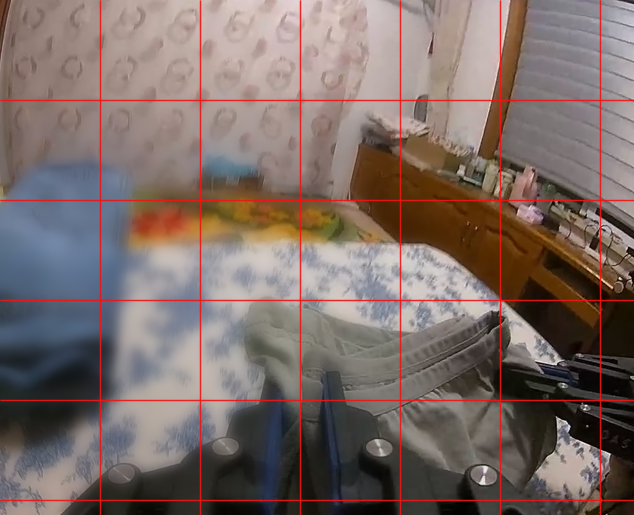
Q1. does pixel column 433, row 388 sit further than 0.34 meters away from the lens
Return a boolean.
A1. false

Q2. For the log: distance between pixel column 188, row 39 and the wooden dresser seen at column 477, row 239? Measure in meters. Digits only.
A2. 1.84

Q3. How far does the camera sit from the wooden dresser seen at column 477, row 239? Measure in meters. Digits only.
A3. 1.48

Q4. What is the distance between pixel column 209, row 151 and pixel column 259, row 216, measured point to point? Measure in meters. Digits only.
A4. 0.89

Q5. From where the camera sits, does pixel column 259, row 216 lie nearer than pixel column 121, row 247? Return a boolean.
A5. false

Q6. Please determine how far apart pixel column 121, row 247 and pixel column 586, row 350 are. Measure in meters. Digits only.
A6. 1.08

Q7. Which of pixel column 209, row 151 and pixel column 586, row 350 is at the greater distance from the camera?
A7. pixel column 209, row 151

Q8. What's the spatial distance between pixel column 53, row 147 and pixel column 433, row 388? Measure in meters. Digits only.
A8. 2.15

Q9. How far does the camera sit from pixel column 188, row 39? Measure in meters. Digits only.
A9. 1.53

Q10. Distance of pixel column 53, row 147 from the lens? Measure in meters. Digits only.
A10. 1.46

